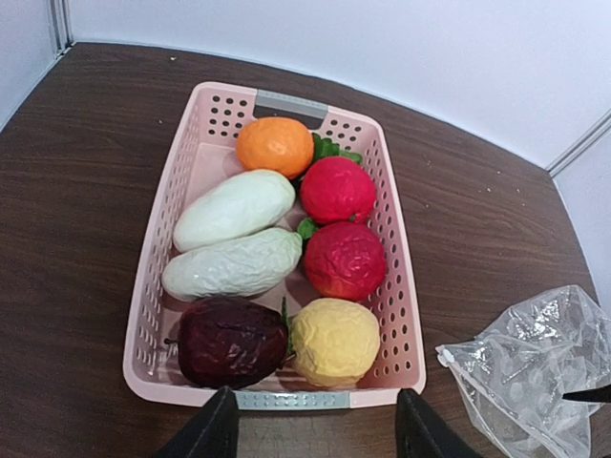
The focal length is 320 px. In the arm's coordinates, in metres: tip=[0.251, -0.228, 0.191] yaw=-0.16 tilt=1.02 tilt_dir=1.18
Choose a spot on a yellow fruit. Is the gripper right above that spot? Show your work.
Yellow fruit: at (336, 331)
Spot straight below the gripper: (260, 408)
Offset right in the image ≈ 0.053 m
Offset up in the image ≈ 0.056 m
Image right, in the arm's axes = (cos(yaw), sin(yaw)) = (cos(-0.16), sin(-0.16)) = (0.987, -0.159)
Image up, in the arm's axes = (-sin(yaw), cos(yaw)) = (0.159, 0.987)
Move = offset right · image right + offset up · image up = 0.053 · (0.987, -0.159) + 0.056 · (0.159, 0.987) = (0.061, 0.047) m
New position = tip + move = (0.251, -0.228) + (0.061, 0.047) = (0.312, -0.181) m
Distance to move = √(0.061² + 0.047²) = 0.077 m
Lined up (within 0.02 m)? 0.077 ≥ 0.02, so no
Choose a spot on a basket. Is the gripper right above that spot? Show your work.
Basket: at (202, 159)
Spot straight below the gripper: (260, 408)
Offset right in the image ≈ -0.075 m
Offset up in the image ≈ 0.251 m
Image right, in the arm's axes = (cos(yaw), sin(yaw)) = (cos(-0.16), sin(-0.16)) = (0.987, -0.159)
Image up, in the arm's axes = (-sin(yaw), cos(yaw)) = (0.159, 0.987)
Move = offset right · image right + offset up · image up = -0.075 · (0.987, -0.159) + 0.251 · (0.159, 0.987) = (-0.034, 0.260) m
New position = tip + move = (0.251, -0.228) + (-0.034, 0.260) = (0.217, 0.032) m
Distance to move = √((-0.034)² + 0.260²) = 0.262 m
Lined up (within 0.02 m)? 0.262 ≥ 0.02, so no
